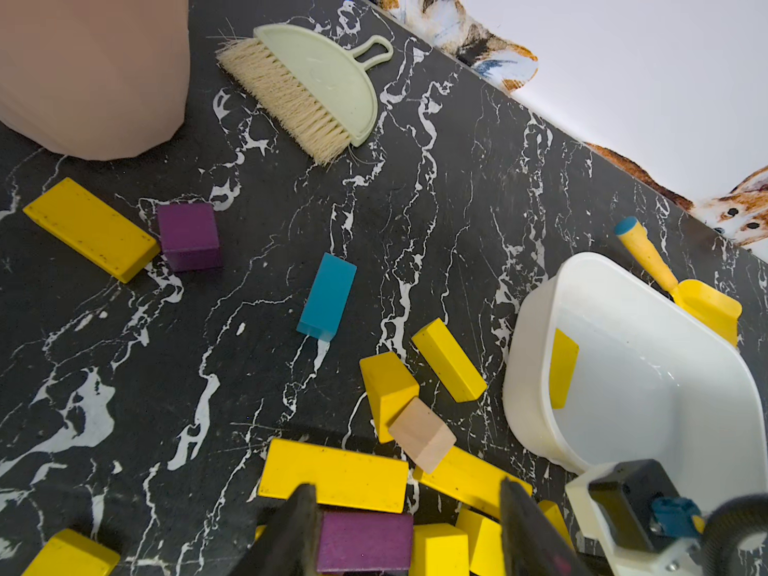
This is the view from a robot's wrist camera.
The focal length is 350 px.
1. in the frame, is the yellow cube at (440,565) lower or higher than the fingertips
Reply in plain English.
The yellow cube at (440,565) is lower in the frame.
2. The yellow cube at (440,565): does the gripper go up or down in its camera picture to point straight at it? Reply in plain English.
That's a move down.
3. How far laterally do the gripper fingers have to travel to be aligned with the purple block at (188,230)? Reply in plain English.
133 millimeters to the left or so.
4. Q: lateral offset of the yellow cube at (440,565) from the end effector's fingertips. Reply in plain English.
About 18 millimeters to the right, I think.
